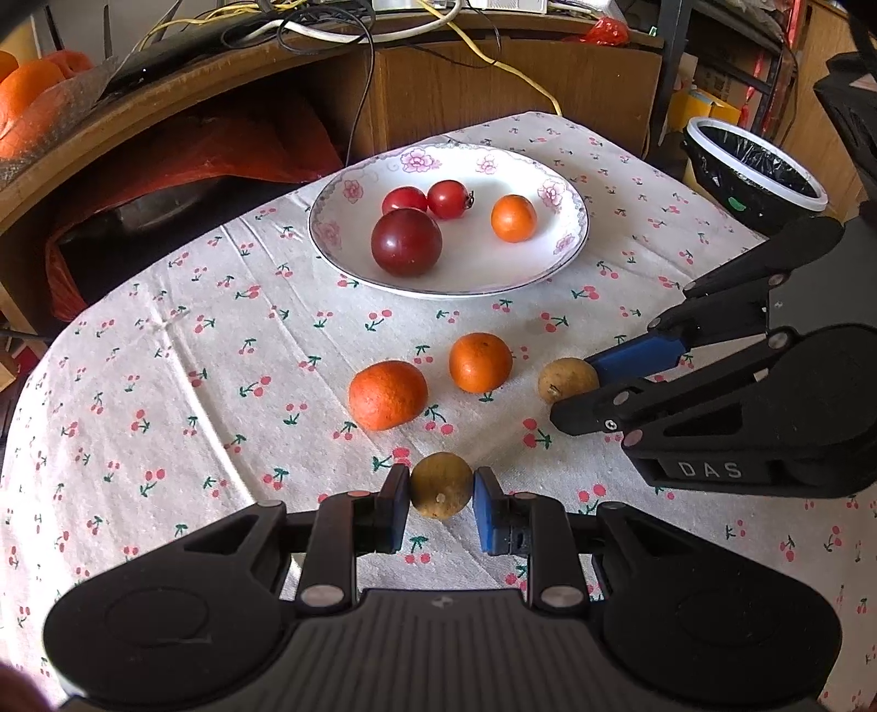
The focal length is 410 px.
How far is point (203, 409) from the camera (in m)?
0.194
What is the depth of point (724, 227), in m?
0.284
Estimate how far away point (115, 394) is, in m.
0.198
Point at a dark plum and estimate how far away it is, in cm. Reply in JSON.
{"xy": [405, 242], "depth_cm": 21.7}
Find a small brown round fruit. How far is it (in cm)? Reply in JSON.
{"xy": [441, 491], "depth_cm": 14.1}
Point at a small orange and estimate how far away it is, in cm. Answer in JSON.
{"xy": [514, 218], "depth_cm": 24.1}
